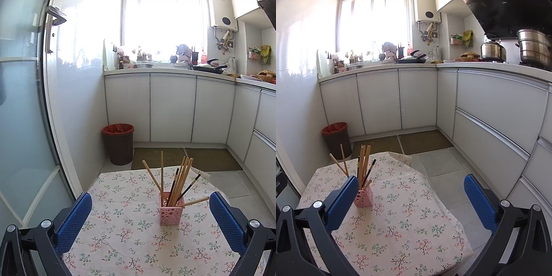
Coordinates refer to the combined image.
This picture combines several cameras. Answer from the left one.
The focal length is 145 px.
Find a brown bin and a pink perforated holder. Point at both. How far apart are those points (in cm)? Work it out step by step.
Brown bin: at (118, 143), depth: about 110.9 cm
Pink perforated holder: at (171, 212), depth: about 41.4 cm
Offset across the image: about 40.7 cm
Depth offset = 110.9 - 41.4 = 69.5 cm
Straight-line distance = sqrt(offset across the image^2 + depth offset^2) = sqrt(40.7^2 + 69.5^2) = 80.5 cm
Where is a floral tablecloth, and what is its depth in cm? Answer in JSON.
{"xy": [128, 246], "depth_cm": 37.8}
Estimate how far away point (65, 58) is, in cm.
50.3
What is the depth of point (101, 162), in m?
1.17
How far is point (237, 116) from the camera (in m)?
1.15
